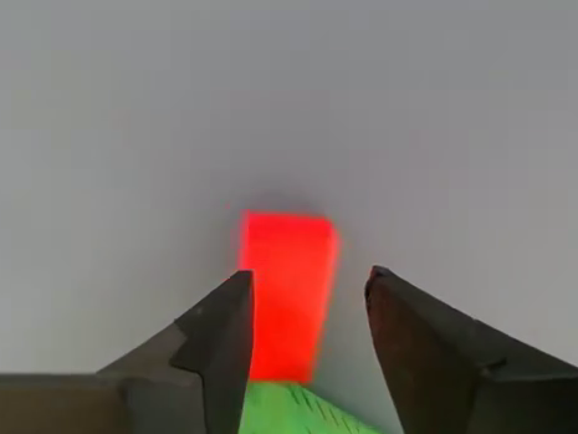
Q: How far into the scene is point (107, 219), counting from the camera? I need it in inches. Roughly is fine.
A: 6 in
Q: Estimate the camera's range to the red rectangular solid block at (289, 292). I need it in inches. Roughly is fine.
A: 6 in
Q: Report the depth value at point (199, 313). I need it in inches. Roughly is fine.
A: 3 in
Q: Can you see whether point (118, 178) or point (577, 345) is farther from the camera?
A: point (577, 345)
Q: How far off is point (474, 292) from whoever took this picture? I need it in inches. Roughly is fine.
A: 7 in
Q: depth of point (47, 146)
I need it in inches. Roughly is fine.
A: 5 in
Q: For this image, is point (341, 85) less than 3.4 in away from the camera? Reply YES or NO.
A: NO
